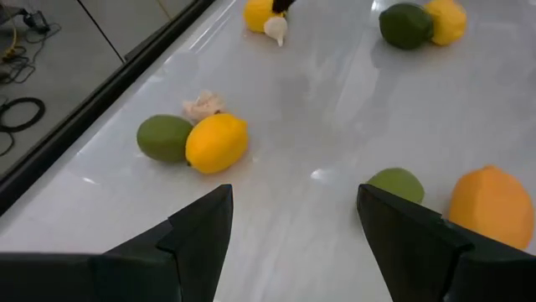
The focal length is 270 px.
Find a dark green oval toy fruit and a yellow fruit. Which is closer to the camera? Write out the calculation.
Dark green oval toy fruit: at (406, 23), depth: about 35.2 cm
Yellow fruit: at (216, 143), depth: about 25.6 cm
Compare the depths: 25.6 < 35.2
Closer: yellow fruit
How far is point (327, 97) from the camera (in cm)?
33.6
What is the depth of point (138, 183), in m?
0.283
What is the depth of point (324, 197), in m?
0.259
